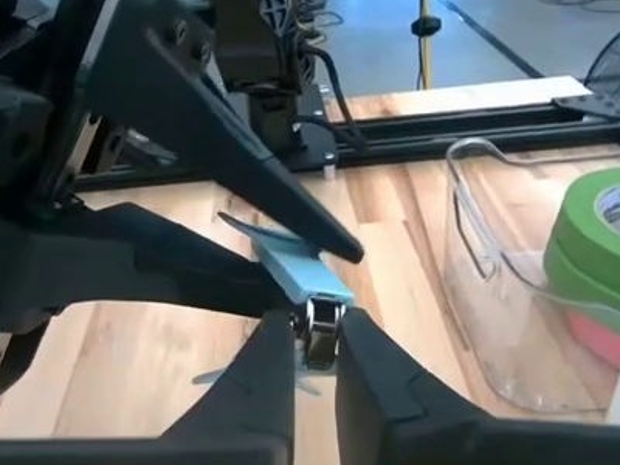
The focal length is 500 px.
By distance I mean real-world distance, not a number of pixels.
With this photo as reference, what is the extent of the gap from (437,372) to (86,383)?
244mm

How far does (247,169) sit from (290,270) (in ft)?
0.09

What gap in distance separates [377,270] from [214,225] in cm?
16.3

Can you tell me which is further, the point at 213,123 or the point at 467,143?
the point at 467,143

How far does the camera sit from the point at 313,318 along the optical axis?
0.336 ft

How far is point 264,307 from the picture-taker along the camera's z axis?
0.13m

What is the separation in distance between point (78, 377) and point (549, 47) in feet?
11.08

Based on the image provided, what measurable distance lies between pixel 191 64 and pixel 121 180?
0.44m

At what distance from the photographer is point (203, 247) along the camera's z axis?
5.41 inches

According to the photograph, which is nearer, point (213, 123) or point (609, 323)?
point (213, 123)

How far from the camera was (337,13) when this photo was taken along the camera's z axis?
3956 mm

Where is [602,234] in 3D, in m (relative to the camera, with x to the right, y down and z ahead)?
(0.179, 0.002, 0.330)

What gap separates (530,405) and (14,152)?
0.32 meters

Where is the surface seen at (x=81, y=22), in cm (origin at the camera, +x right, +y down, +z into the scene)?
(-5.3, -4.8, 11.2)

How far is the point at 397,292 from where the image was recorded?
40.4 centimetres

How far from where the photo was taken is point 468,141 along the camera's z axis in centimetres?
56.4

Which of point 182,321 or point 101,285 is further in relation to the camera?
point 182,321

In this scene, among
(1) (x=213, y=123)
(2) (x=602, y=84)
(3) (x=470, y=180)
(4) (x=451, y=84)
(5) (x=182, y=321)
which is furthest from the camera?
(4) (x=451, y=84)

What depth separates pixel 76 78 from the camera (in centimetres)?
10.5

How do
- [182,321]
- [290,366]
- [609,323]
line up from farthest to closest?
[182,321] → [609,323] → [290,366]

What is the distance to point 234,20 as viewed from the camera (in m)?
0.42

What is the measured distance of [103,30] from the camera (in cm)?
10.2

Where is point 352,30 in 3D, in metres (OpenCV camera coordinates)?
(0.287, -1.417, 3.615)
